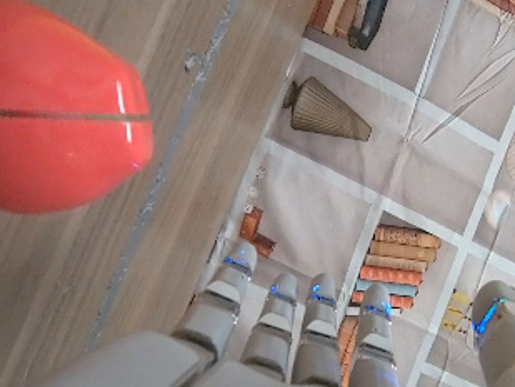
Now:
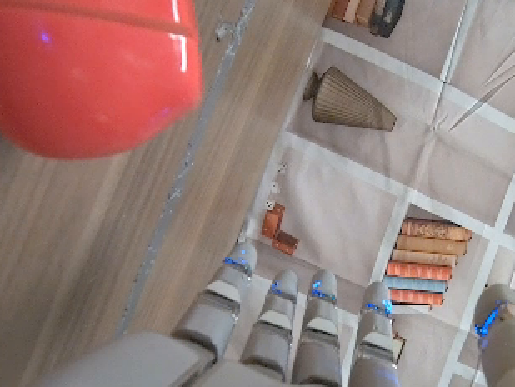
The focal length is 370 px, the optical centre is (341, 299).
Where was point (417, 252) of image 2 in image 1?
[389, 258]
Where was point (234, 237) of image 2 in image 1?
[212, 239]
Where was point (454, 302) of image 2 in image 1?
[423, 306]
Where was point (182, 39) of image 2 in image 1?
[128, 124]
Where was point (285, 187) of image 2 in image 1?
[264, 192]
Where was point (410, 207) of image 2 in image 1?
[384, 214]
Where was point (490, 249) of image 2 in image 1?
[459, 256]
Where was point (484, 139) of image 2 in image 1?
[455, 151]
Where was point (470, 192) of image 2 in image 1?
[441, 202]
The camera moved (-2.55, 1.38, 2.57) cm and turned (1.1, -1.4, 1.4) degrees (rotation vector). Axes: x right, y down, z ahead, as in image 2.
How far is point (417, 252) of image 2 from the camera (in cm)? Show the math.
Same point in image 1: (389, 258)
Lens distortion: small
With the camera's turn undone = (389, 258) rotated by (-1.1, 1.4, -1.4) degrees = (397, 264)
Disparity in x = 397 - 417 = -20 px
Pixels from centre = 397 - 341 = 56 px
Depth = (focal length * move right - pixels from centre * move ahead) / disparity = (370 * (-2.55) - 56 * 2.57) / (-20) = (-943.5 - 143.92) / (-20) = -1087.42 / (-20) = 54.4 cm
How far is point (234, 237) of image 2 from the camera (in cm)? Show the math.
Same point in image 1: (212, 239)
Lens distortion: small
With the camera's turn undone = (212, 239) rotated by (-1.1, 1.4, -1.4) degrees = (221, 250)
Disparity in x = 221 - 234 = -13 px
Pixels from centre = 221 - 341 = -120 px
Depth = (focal length * move right - pixels from centre * move ahead) / disparity = (370 * (-2.55) - (-120) * 2.57) / (-13) = (-943.5 - (-308.4)) / (-13) = -635.1 / (-13) = 48.9 cm
